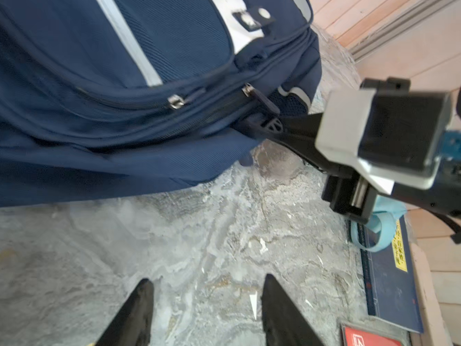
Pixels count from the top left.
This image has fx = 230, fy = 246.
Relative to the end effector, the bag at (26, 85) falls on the left.
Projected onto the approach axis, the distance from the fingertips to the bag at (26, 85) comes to 4.5 cm.
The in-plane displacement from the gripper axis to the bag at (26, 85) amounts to 8.0 cm to the left and 6.7 cm up.
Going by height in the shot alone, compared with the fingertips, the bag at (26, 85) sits higher.
